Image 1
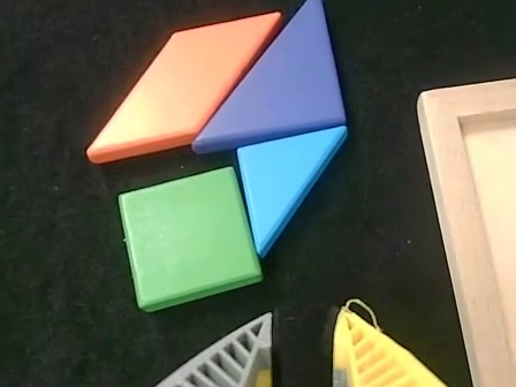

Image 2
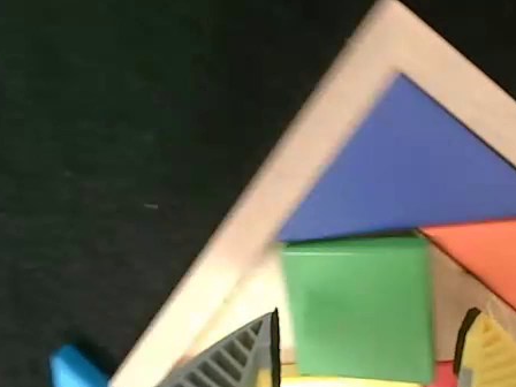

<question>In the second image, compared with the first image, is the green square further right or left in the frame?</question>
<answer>Right.</answer>
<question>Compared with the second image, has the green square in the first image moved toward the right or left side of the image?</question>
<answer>Left.</answer>
